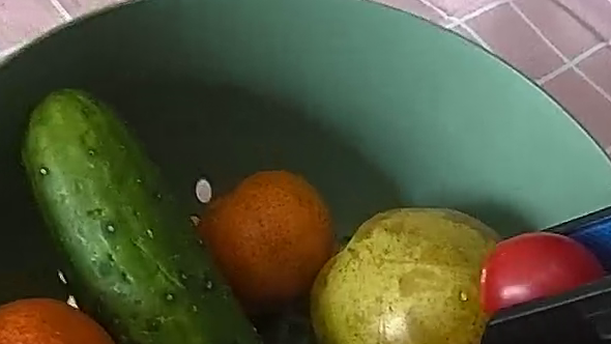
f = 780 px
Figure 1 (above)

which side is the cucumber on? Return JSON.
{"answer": "left"}

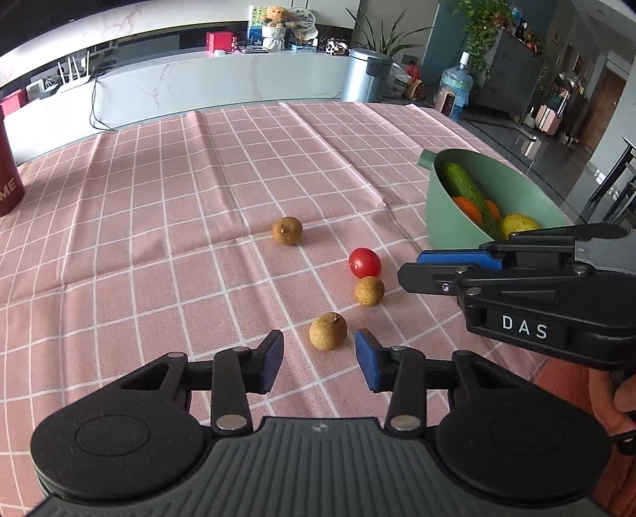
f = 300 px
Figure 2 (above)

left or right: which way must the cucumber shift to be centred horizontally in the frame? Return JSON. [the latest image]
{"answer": "left"}

